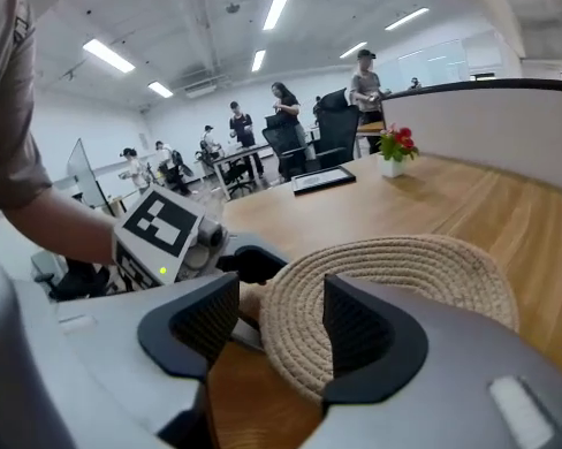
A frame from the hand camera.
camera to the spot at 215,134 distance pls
4.932 metres
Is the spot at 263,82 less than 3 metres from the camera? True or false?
false
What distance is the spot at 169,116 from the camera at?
4.374 metres
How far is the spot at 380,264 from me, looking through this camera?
0.168 metres
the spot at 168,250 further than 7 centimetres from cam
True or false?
true
